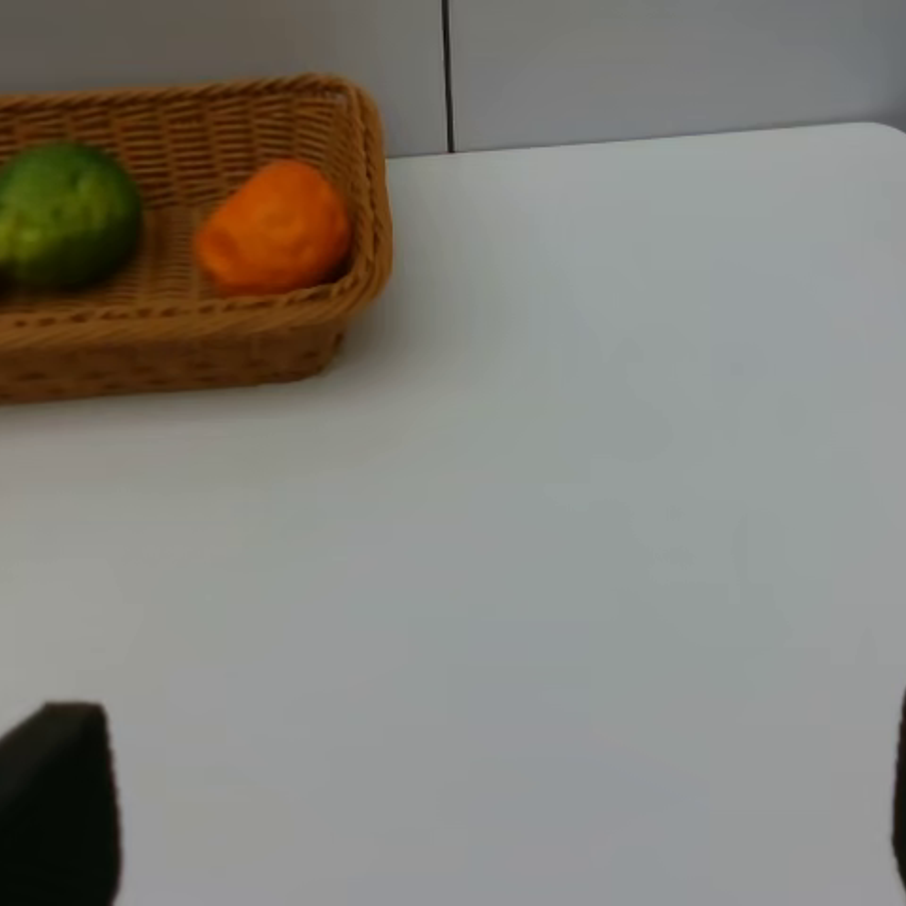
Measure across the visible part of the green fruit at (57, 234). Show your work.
Actual span ≈ 7.0 cm
Opposite edges: (57, 144), (57, 287)
Apparent span = 287 - 144 = 143 px
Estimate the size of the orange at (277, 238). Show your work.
Actual span ≈ 7.2 cm
Opposite edges: (220, 290), (334, 188)
Apparent span = √((334 - 220)² + (290 - 188)²) = 153 px
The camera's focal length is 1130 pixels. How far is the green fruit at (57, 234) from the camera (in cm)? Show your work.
Distance = focal length · actual span / apparent span = 1130 · 7.0 / 143 = 55.3 cm
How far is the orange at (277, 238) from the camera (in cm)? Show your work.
Distance = focal length · actual span / apparent span = 1130 · 7.2 / 153 = 53.2 cm
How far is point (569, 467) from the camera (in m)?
0.515
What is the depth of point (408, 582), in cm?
47.1
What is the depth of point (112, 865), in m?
0.126
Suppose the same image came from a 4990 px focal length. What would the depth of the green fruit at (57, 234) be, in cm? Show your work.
Distance = focal length · actual span / apparent span = 4990 · 7.0 / 143 = 244.3 cm
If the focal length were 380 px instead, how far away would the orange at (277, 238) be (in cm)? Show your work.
Distance = focal length · actual span / apparent span = 380 · 7.2 / 153 = 17.9 cm
